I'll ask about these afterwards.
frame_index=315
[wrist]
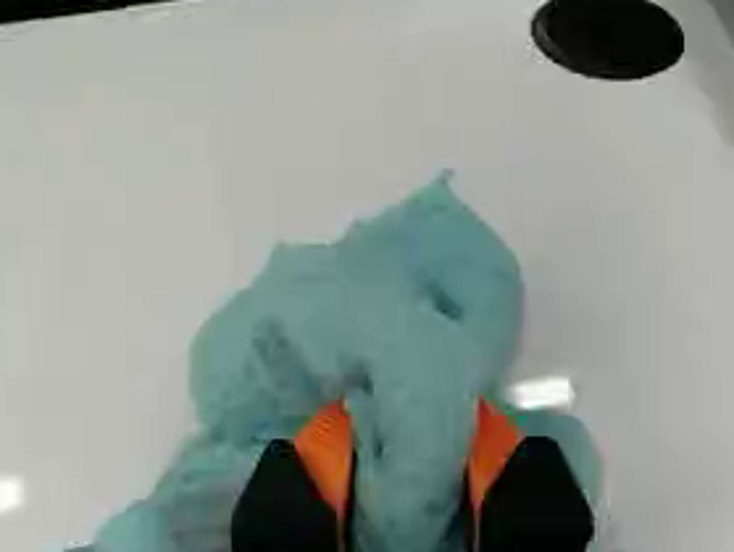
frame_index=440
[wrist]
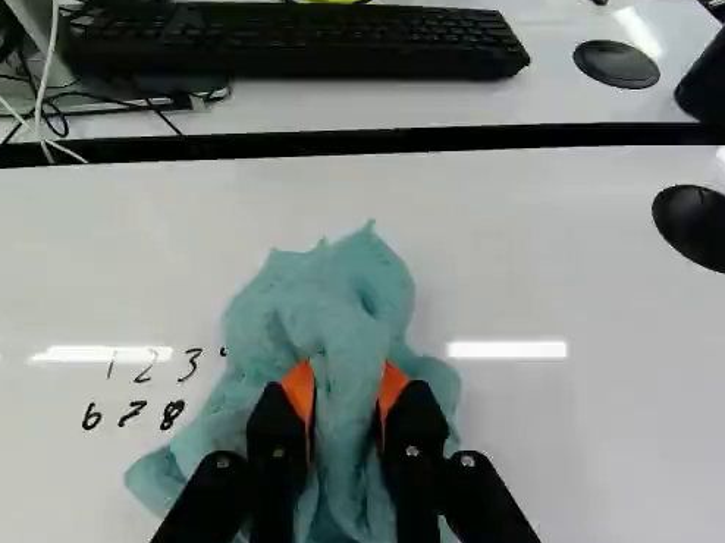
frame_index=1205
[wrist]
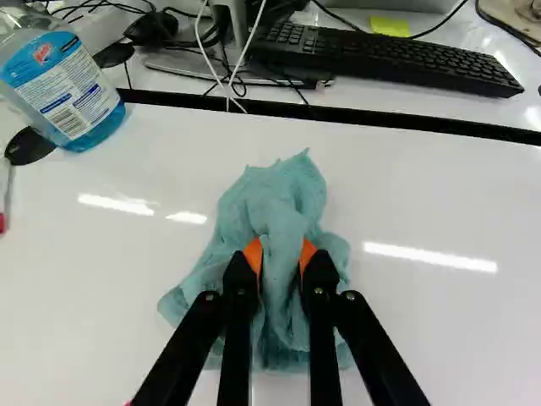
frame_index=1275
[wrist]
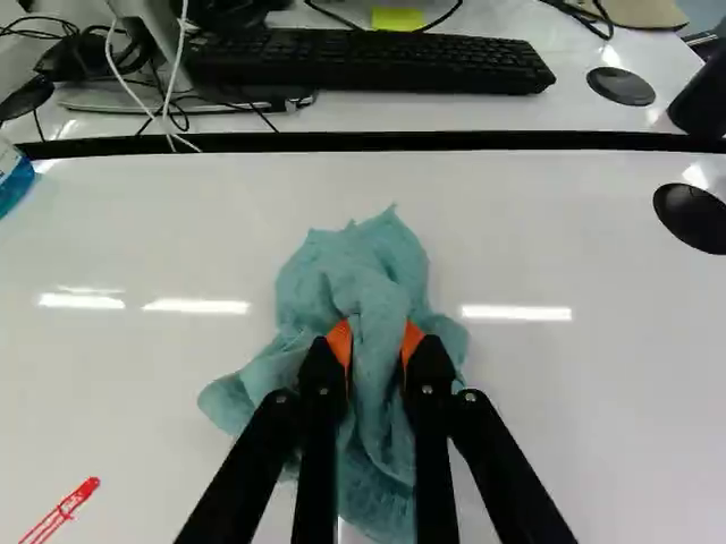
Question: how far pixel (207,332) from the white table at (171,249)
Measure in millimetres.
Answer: 92

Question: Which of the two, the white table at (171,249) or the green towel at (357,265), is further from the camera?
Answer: white table

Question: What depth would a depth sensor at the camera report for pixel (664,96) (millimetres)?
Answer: 340

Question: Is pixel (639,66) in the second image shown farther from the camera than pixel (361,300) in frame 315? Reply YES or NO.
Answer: YES

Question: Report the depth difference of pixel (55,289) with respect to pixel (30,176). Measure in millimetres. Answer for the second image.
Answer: -58

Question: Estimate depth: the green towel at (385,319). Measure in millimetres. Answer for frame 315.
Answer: 156

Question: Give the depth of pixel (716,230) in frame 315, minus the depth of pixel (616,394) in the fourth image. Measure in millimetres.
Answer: 95

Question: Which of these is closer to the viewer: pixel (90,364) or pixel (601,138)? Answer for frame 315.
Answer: pixel (90,364)

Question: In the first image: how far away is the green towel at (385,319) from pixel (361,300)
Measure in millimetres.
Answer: 10

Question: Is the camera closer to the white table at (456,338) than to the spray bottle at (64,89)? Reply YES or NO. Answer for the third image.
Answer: YES

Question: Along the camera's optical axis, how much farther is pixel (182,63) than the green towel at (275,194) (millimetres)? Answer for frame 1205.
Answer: 153

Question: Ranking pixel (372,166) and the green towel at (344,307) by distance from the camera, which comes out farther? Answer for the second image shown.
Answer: pixel (372,166)

